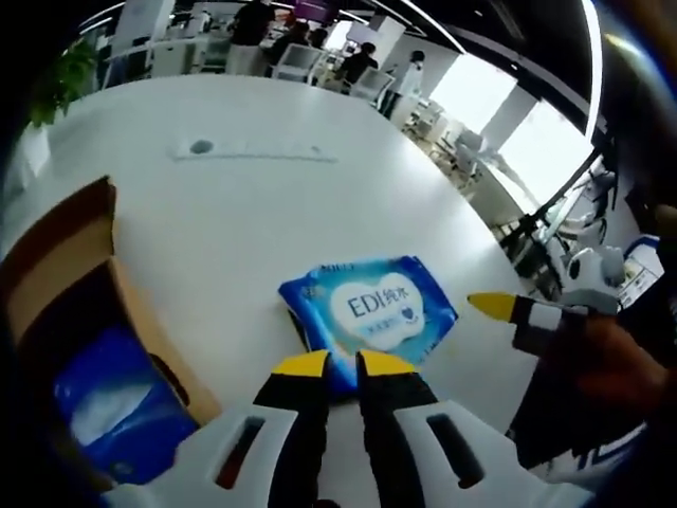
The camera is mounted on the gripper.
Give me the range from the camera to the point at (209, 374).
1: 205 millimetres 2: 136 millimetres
2: 136 millimetres
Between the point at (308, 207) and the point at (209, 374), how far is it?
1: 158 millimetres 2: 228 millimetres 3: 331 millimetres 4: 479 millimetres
2: 228 millimetres
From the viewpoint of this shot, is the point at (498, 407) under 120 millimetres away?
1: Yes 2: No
2: No
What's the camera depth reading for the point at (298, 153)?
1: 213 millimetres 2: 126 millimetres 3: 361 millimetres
3: 361 millimetres
